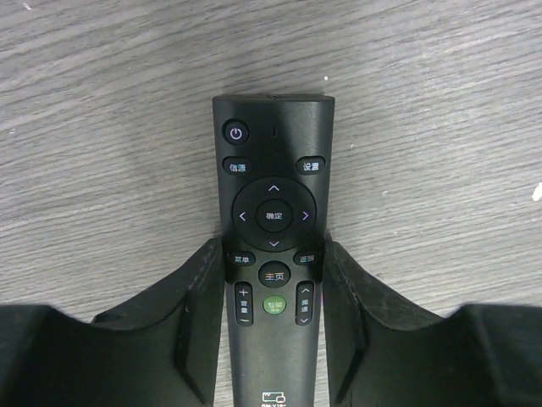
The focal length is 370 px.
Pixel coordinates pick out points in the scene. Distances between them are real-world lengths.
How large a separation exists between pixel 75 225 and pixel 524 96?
0.175 metres

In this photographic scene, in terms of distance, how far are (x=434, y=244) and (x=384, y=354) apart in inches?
4.39

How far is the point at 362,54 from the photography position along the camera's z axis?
0.394ft

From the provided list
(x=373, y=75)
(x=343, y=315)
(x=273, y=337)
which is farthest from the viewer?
(x=273, y=337)

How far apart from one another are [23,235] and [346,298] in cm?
13.4

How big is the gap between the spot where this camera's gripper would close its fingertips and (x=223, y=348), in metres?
0.061

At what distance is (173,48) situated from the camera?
12.0 centimetres

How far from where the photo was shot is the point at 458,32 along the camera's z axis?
4.61 inches

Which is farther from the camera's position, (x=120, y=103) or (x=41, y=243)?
(x=41, y=243)

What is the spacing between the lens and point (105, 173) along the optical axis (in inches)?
5.42

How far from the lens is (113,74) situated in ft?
0.403

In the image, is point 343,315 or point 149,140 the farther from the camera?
point 149,140

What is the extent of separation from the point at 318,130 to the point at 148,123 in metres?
0.060

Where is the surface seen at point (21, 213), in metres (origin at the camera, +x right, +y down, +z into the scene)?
(-0.098, 0.004, 0.145)

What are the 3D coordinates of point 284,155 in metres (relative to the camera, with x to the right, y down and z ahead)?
(0.005, -0.015, 0.118)

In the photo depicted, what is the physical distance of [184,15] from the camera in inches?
4.54

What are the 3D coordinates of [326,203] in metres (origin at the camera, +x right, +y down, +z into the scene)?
(0.020, 0.000, 0.129)

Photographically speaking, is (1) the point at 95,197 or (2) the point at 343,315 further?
(1) the point at 95,197

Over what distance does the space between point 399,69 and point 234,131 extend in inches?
2.34

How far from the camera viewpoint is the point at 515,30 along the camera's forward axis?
0.383ft

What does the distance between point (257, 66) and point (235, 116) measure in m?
0.021

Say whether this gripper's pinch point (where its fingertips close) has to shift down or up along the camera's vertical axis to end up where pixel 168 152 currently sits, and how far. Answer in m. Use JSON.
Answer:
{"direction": "up", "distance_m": 0.037}

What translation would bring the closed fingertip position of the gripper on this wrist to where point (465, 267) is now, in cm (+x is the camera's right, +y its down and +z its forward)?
(8.4, 0.9, 0.6)

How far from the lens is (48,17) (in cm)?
11.6

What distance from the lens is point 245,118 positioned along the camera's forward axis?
0.376 feet

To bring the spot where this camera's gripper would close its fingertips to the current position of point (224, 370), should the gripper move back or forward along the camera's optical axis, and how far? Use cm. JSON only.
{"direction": "forward", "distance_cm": 3.2}

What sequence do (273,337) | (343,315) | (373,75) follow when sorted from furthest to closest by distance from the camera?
(273,337) > (373,75) > (343,315)
